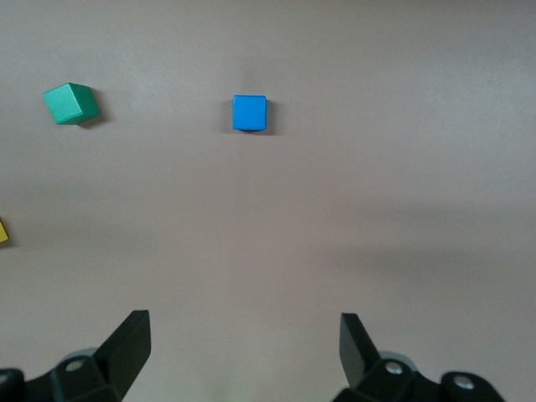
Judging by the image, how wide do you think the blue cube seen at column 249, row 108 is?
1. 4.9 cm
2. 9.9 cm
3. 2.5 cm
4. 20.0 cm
1.
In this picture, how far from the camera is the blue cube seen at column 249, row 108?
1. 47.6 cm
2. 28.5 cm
1.
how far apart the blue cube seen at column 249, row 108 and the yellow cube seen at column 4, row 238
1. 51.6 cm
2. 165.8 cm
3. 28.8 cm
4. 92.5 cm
1.
